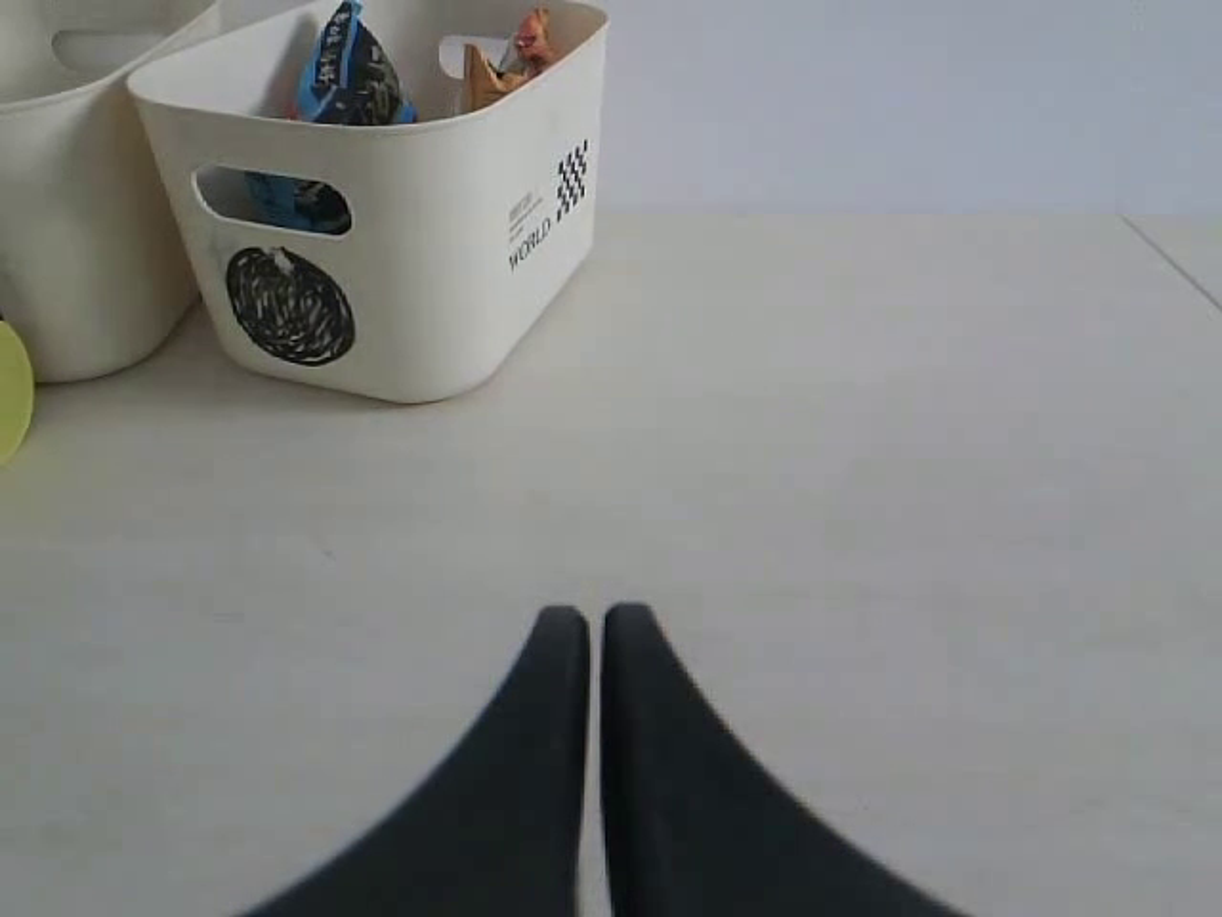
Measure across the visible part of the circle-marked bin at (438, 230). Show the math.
Actual span ≈ 23.3 cm
Opposite edges: (170, 201), (594, 201)
Apparent span = 594 - 170 = 424 px
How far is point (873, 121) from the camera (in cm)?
62.6
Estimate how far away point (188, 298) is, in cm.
52.4
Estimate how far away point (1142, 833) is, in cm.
28.7
